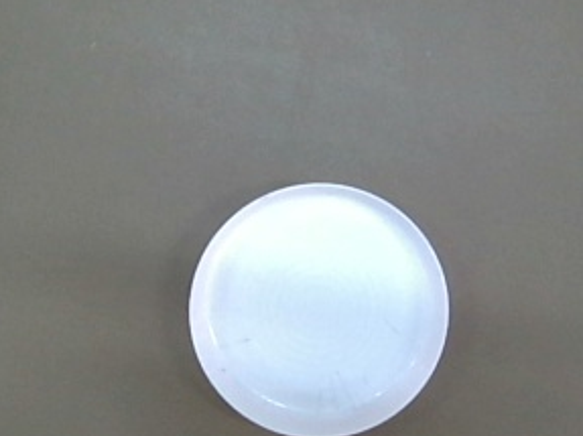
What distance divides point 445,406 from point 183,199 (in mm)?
249

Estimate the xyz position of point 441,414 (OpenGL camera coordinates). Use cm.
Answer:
(11.3, -14.8, -58.8)

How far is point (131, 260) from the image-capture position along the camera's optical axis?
1.918 feet

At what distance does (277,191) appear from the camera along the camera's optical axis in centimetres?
56.0

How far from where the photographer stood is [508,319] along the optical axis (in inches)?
22.93

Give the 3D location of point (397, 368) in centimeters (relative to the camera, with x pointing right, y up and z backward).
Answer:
(7.8, -11.0, -57.6)

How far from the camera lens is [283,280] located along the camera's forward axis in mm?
574

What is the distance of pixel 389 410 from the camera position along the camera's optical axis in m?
0.573

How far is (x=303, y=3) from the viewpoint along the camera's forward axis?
1.867 ft

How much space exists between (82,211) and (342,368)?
0.223 m

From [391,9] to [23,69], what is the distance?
0.271 metres

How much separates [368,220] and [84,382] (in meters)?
0.244

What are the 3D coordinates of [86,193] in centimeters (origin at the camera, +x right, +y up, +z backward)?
(-15.0, 1.8, -58.1)

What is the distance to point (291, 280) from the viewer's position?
0.573 meters

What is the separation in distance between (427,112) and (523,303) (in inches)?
6.25

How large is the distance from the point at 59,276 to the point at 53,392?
87 mm

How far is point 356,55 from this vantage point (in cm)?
57.1

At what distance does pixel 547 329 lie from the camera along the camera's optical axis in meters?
0.583
